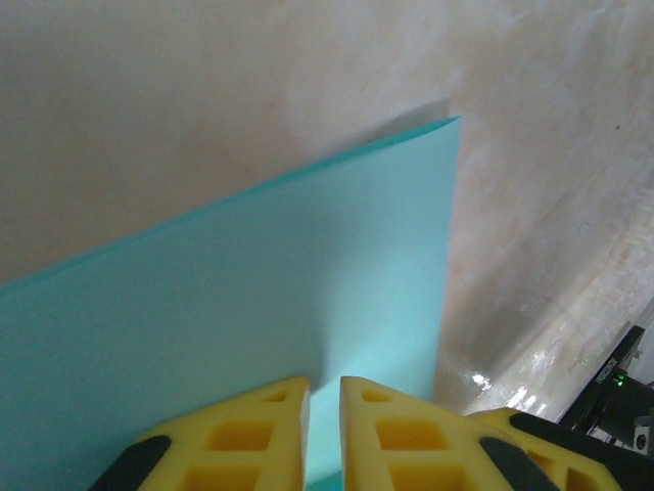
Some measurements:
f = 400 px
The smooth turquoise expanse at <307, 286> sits 3.2 inches from the camera.
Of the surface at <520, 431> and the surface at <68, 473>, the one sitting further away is the surface at <520, 431>.
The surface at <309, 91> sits 2.6 inches from the camera.
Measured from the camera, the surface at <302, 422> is 3.1 inches away.
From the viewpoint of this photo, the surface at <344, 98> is 2.8 inches away.
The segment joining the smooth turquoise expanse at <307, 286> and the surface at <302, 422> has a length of 1.0 inches.
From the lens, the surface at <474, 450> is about 2.4 inches away.
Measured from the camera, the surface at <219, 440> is 2.8 inches away.
